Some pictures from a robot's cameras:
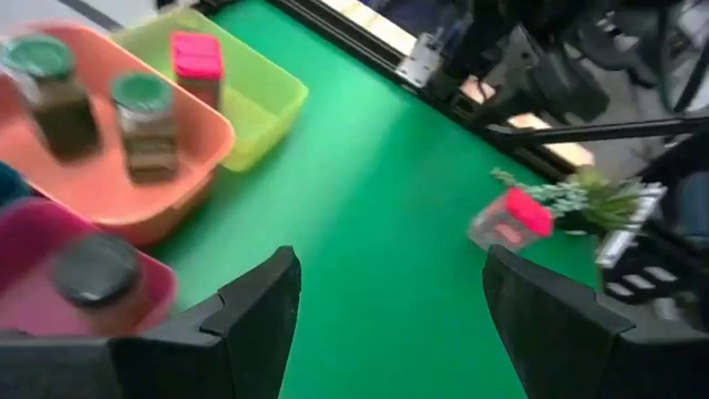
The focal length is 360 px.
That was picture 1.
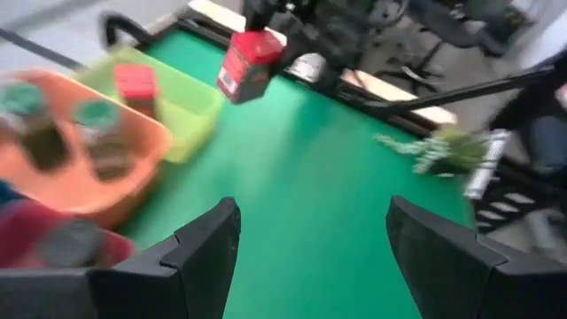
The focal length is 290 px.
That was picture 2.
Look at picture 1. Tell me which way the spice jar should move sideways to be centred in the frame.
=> right
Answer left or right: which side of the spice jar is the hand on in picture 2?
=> right
